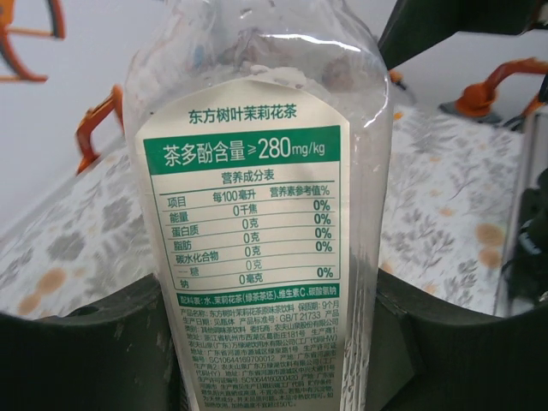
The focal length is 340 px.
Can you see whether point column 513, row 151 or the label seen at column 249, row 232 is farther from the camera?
Point column 513, row 151
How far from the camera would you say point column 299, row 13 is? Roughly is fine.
61 mm
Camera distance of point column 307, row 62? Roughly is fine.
62 mm
